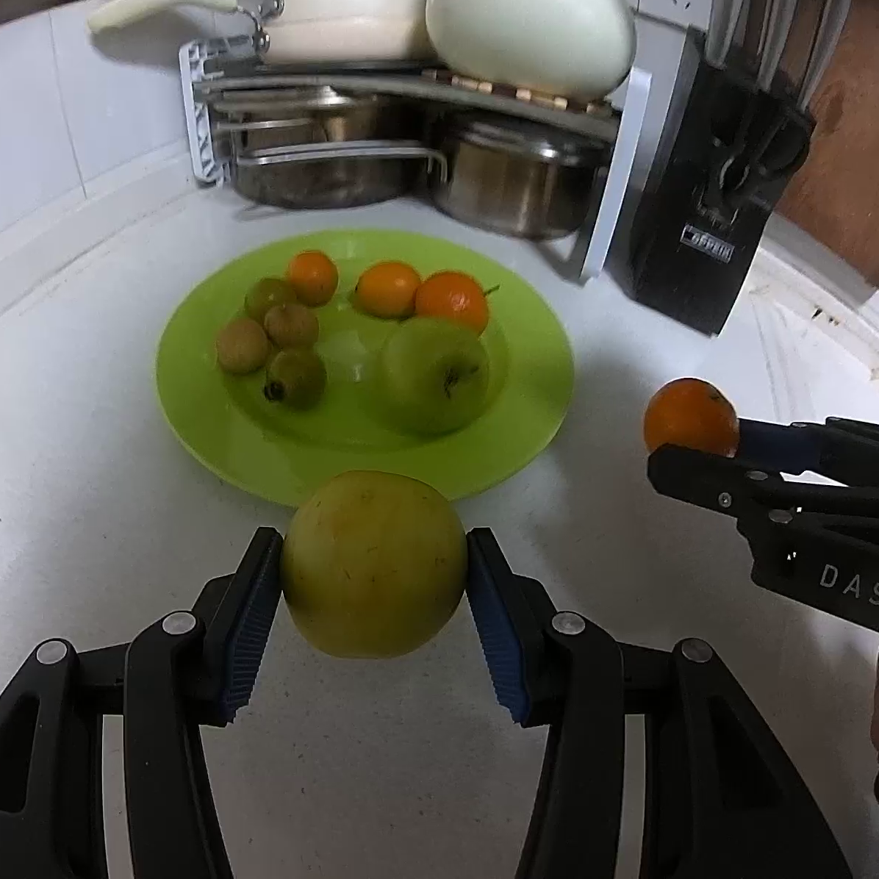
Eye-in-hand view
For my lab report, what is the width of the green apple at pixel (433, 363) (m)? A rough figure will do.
about 0.05 m
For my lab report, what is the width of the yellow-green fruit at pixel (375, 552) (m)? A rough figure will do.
about 0.04 m
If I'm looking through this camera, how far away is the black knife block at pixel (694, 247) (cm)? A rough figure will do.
about 25 cm
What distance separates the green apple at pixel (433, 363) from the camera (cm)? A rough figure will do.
about 18 cm
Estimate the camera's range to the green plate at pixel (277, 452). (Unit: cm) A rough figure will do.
about 19 cm
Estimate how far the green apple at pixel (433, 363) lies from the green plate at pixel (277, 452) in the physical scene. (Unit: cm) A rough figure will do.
about 7 cm
